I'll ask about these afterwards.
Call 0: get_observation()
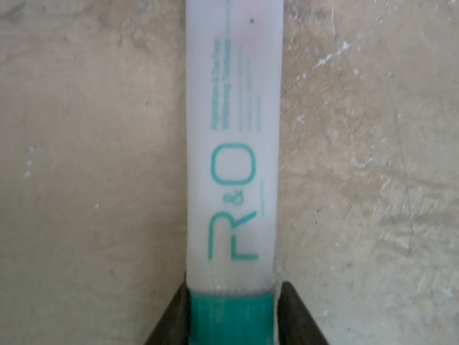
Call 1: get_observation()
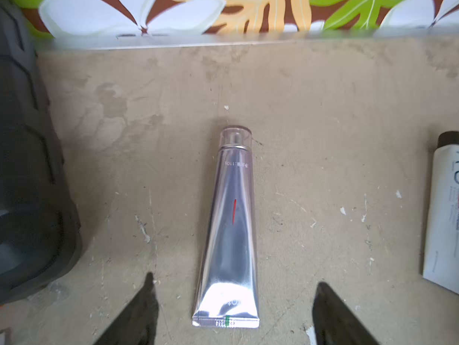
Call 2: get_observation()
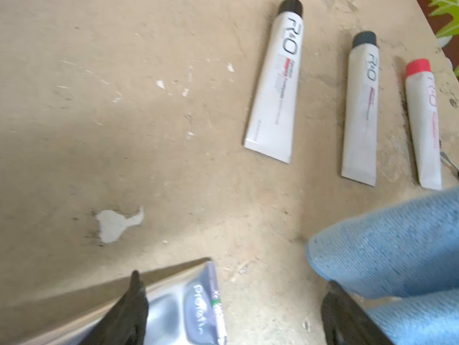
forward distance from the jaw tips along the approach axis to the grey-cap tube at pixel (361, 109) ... 21 centimeters.
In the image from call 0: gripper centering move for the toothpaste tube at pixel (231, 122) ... Left 0 centimeters, up 6 centimeters.
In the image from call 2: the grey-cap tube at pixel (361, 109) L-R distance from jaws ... Right 14 centimeters.
